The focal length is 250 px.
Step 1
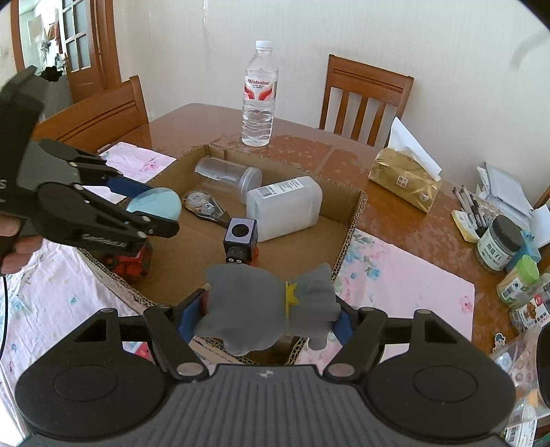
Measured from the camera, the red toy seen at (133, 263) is 10.1in away.
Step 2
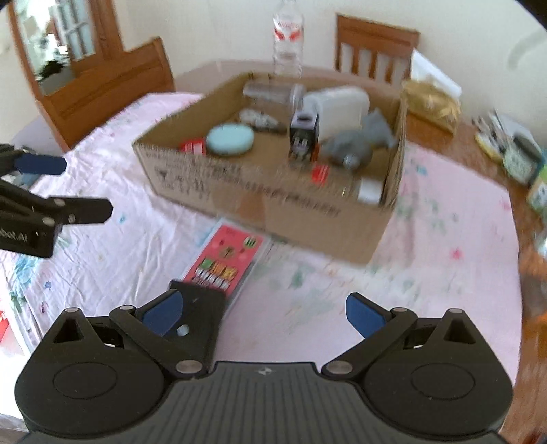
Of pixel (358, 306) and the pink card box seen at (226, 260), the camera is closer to pixel (358, 306).
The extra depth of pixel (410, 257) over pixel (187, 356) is 6.2in.
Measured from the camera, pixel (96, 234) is 10.1in away.
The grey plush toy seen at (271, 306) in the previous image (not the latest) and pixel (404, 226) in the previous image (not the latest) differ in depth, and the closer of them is the grey plush toy seen at (271, 306) in the previous image (not the latest).
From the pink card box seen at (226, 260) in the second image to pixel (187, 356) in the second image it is 6.2in.
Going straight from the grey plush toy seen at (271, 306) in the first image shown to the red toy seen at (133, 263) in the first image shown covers 8.1in.
